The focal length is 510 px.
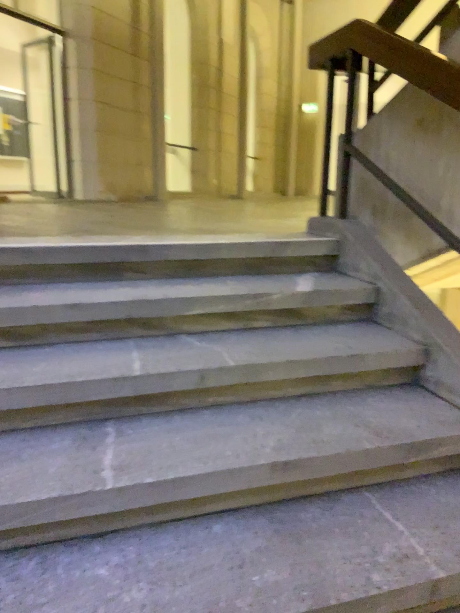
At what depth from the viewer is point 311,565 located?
1.18m

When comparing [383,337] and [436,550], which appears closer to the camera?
[436,550]

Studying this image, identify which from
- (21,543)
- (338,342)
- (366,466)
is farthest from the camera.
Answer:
(338,342)

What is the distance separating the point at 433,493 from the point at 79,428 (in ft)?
3.38

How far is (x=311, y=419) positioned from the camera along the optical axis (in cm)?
157

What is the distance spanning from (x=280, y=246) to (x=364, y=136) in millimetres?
656

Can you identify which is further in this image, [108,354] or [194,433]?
[108,354]

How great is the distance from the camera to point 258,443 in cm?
142

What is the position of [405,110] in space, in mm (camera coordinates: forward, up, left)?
(2164, 799, -741)

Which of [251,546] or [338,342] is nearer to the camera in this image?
[251,546]

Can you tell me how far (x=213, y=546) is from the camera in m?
1.24

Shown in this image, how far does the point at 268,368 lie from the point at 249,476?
402mm

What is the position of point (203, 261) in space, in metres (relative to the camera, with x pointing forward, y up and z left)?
(2.19, 0.17, 0.11)

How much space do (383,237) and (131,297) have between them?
1.26 metres

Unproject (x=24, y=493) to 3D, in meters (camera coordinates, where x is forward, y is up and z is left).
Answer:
(1.19, -0.45, 0.47)

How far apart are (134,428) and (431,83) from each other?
59.4 inches

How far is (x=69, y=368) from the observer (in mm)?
1538

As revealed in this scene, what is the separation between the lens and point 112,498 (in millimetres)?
1229

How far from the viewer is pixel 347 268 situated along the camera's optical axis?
2238mm

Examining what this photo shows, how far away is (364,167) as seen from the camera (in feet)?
7.27

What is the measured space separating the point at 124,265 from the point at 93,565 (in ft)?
4.00

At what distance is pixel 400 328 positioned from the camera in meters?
1.93

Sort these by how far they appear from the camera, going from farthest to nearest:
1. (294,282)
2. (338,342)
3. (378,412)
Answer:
(294,282), (338,342), (378,412)
